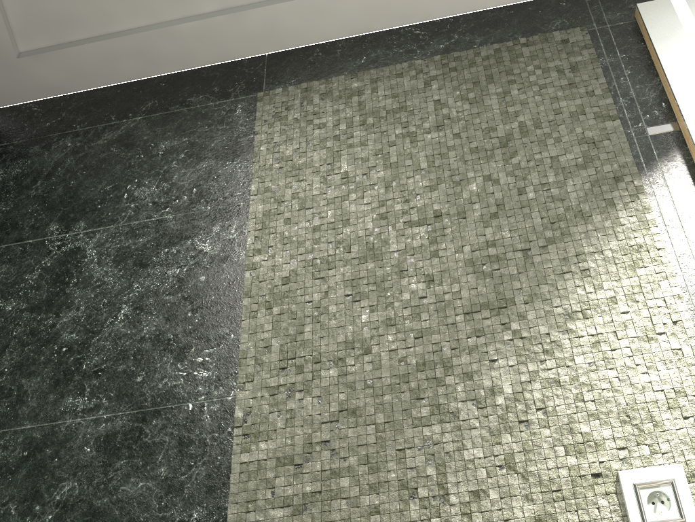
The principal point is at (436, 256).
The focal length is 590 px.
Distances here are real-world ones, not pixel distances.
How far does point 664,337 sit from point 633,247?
0.75 ft

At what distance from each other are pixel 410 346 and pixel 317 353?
0.74ft

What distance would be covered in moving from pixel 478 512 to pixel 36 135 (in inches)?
72.9

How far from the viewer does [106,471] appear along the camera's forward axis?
4.40ft

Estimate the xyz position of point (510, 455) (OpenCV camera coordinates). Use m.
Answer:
(0.15, 0.41, 1.21)

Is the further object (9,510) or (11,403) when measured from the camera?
(11,403)

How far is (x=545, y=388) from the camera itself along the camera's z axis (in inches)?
50.1

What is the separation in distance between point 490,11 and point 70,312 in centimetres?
152

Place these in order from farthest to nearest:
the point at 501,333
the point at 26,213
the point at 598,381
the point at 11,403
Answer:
1. the point at 26,213
2. the point at 11,403
3. the point at 501,333
4. the point at 598,381

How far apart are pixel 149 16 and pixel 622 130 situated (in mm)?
1480

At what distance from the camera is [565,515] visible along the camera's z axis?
3.75 feet

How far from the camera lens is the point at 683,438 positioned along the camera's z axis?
118 centimetres

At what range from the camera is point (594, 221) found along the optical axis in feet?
4.77

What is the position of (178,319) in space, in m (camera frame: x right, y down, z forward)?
(-0.66, 0.16, 1.51)

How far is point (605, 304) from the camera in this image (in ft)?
4.41

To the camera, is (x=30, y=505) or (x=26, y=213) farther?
(x=26, y=213)

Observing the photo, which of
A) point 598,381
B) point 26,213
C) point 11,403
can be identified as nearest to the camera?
point 598,381

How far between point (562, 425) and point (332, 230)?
2.50ft

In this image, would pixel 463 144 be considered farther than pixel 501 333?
Yes

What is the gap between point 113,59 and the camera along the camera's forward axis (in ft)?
6.39

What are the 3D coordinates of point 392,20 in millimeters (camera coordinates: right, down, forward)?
(-141, -763, 1917)

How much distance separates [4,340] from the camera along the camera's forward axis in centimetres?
157

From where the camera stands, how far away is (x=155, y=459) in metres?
1.34
